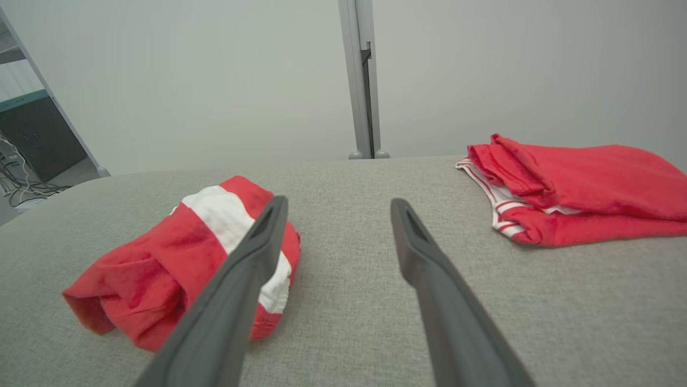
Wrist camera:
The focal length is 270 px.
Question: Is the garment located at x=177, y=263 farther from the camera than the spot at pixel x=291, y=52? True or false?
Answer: False

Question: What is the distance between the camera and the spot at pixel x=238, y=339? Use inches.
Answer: 2.4 in

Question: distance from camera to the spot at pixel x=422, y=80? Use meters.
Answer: 0.578 m

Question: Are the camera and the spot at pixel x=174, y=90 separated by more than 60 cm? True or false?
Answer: True

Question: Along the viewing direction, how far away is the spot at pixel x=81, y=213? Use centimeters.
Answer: 39.2 cm

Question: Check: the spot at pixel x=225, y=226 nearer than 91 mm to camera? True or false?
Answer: False

